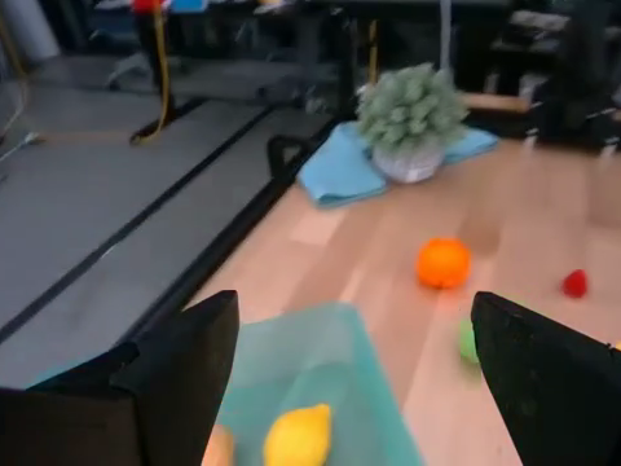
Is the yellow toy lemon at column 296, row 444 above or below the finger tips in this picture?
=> Below.
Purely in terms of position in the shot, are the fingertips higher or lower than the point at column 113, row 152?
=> Lower.
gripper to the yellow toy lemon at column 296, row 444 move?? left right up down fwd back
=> Left 0.025 meters, down 0.164 meters and forward 0.112 meters.
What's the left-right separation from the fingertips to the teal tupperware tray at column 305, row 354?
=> Left 0.023 meters.
